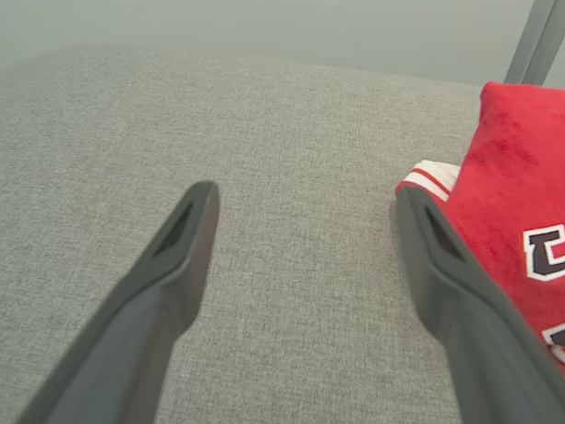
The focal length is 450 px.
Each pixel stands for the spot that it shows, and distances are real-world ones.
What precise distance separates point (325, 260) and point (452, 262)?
0.468 ft

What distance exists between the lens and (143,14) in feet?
1.876

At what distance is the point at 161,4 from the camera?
0.562m

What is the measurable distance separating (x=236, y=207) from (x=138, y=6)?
0.439 m

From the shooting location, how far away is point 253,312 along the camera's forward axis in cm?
20.6

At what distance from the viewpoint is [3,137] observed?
291 mm

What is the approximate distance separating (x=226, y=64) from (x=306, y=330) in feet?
0.881

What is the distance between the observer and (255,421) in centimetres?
17.5

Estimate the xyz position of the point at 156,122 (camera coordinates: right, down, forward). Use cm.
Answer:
(-8.7, -6.1, 30.9)

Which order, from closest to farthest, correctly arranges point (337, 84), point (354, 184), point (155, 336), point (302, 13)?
point (155, 336) < point (354, 184) < point (337, 84) < point (302, 13)

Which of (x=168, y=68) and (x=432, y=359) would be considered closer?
(x=432, y=359)

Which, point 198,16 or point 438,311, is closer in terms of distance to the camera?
point 438,311

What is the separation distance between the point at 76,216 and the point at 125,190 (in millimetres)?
29

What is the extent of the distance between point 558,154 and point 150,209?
198 mm

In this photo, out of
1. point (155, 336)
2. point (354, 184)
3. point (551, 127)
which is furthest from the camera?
point (354, 184)

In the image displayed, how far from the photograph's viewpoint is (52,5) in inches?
22.39

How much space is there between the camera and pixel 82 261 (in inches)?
8.68

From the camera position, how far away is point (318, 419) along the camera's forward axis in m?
0.177

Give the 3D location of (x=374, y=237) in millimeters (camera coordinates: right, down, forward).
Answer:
(48, 14, 239)

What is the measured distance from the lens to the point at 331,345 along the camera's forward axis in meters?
0.197

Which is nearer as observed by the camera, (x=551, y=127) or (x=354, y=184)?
(x=551, y=127)

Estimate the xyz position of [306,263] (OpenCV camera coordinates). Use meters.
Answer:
(0.012, 0.025, 0.225)

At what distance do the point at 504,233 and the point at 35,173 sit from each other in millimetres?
251
